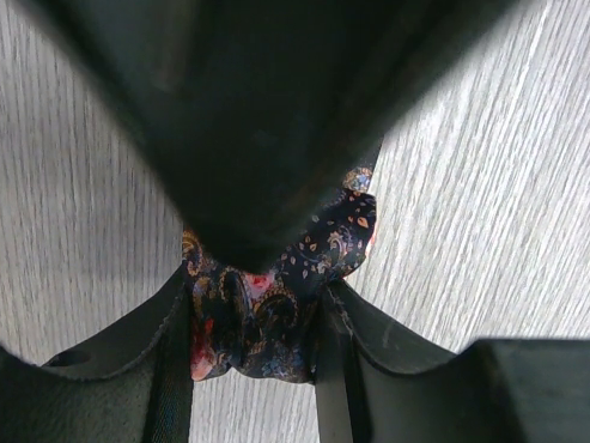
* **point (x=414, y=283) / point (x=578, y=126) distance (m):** 0.071
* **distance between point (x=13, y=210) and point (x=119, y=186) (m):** 0.033
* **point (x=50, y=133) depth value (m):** 0.127
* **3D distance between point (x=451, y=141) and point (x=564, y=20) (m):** 0.044
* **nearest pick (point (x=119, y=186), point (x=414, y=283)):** point (x=119, y=186)
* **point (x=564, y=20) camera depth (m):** 0.133
